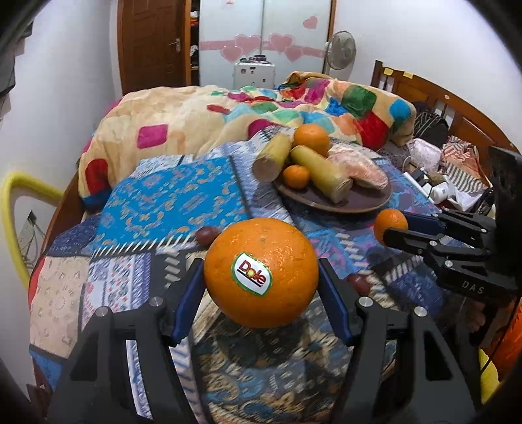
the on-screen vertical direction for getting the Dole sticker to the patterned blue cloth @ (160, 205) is up
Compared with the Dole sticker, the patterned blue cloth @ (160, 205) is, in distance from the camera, farther.
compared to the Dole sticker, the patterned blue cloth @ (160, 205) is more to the left in this shot.
